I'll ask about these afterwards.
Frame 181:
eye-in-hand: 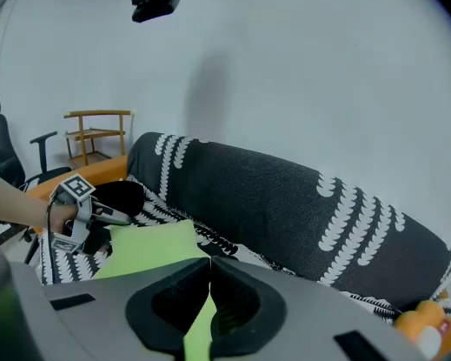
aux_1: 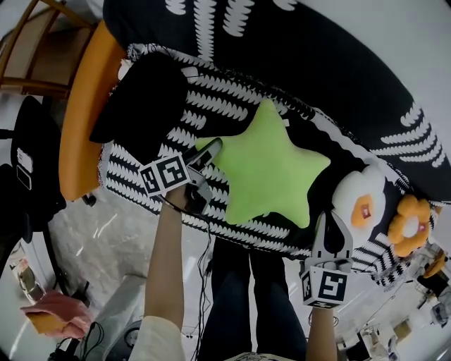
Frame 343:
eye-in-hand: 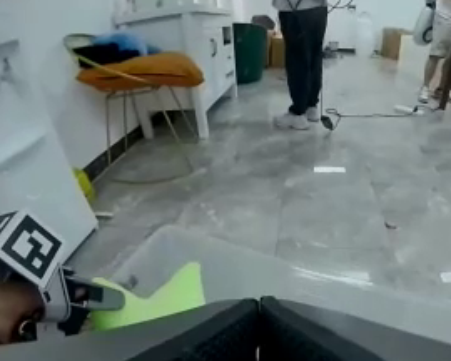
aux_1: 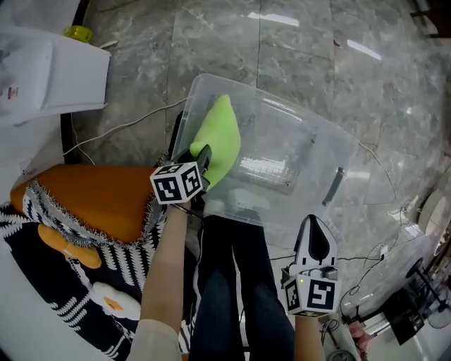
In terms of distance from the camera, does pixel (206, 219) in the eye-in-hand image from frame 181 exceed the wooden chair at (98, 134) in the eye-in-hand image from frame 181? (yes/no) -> No.
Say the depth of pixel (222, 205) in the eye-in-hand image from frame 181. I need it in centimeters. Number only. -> 39.3
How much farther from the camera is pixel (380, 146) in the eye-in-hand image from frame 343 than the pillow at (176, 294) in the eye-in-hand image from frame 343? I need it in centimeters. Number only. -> 100.2
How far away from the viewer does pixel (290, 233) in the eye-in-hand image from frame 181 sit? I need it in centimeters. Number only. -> 30.8
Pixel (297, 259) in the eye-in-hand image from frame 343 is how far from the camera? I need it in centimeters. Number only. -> 80.2
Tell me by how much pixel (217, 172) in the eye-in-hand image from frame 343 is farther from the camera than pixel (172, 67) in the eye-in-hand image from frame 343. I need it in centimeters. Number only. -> 24.8
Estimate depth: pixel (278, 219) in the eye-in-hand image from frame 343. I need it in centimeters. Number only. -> 97.1
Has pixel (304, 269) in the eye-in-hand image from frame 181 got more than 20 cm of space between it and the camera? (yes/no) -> Yes.
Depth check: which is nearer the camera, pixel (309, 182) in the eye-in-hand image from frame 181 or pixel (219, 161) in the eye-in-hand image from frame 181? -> pixel (309, 182) in the eye-in-hand image from frame 181
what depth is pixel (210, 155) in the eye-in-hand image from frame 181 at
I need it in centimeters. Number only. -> 40.3
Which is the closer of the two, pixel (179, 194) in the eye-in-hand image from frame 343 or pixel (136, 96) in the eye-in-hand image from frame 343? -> pixel (179, 194) in the eye-in-hand image from frame 343
